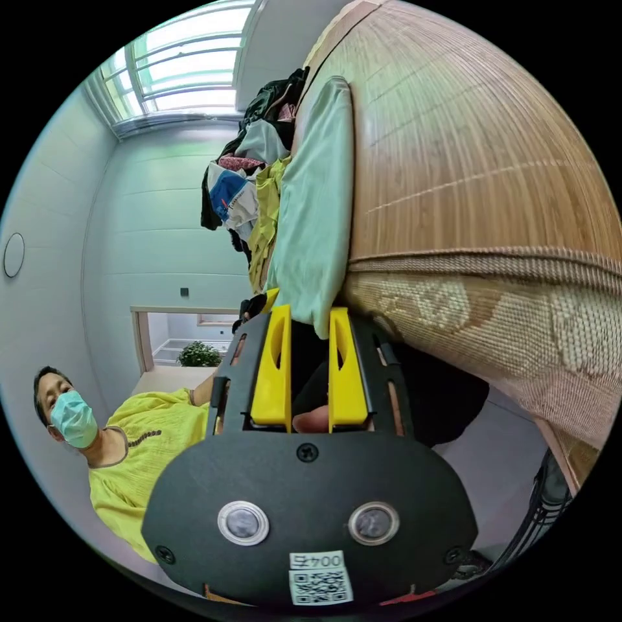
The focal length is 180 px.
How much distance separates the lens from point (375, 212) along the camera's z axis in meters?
0.123

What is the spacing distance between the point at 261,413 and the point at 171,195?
9.871 ft

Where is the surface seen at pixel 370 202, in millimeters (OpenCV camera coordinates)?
(51, -94, 128)

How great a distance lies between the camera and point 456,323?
0.073m

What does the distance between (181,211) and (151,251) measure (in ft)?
2.221

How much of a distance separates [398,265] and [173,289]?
271.3 centimetres

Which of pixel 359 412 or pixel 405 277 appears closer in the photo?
pixel 359 412

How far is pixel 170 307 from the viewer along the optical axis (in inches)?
81.46

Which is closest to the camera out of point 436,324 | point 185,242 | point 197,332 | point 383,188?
point 436,324

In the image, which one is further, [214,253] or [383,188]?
[214,253]

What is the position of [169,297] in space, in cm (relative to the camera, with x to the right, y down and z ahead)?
(-189.7, -25.1, 203.9)

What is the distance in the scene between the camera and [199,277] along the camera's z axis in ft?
6.974

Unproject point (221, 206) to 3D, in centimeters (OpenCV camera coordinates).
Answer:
(-44.3, -55.5, 76.0)

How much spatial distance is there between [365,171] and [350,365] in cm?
16.8

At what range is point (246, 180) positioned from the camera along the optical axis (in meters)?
0.662

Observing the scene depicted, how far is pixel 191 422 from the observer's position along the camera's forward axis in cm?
33.5

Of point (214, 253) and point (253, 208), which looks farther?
point (214, 253)

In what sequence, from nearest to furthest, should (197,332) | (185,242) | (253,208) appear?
(253,208), (185,242), (197,332)

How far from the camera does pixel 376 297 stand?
13.0cm

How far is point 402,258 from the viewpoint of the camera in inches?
3.98

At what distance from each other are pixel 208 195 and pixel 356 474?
4.063ft

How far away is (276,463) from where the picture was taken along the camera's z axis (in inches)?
1.65
